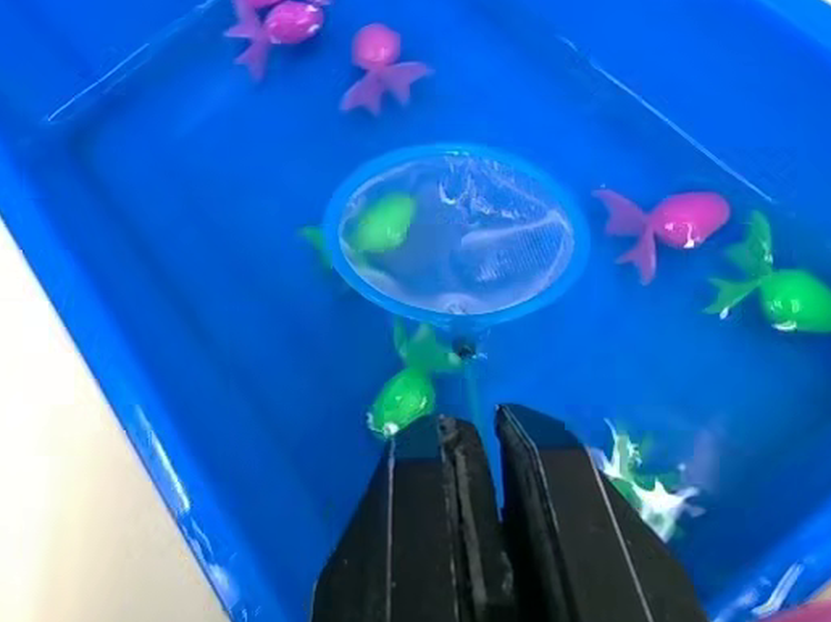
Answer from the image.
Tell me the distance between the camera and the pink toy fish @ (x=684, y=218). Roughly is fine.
19 cm

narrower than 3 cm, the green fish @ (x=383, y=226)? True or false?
true

